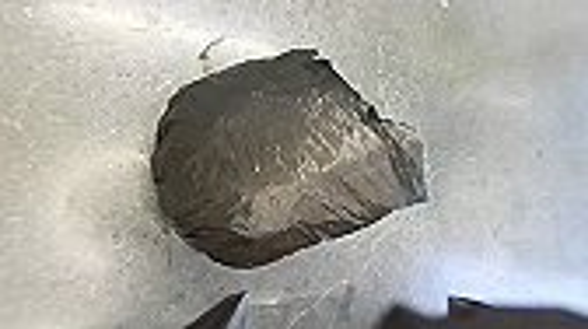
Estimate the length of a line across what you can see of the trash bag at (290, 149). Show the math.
True span ~ 26.8 cm
Edge pixels: (157, 198), (374, 119)
Span in pixels = sqrt((374 - 157)**2 + (198 - 119)**2) = 231 px
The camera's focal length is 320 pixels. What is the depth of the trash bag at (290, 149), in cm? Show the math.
Depth = focal length * true span / span in pixels = 320 * 26.8 / 231 = 37.1 cm
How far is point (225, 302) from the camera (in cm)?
16.4
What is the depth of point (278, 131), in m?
0.344
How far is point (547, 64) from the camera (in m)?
1.127
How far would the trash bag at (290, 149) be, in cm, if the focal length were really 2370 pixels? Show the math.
Depth = focal length * true span / span in pixels = 2370 * 26.8 / 231 = 275.0 cm
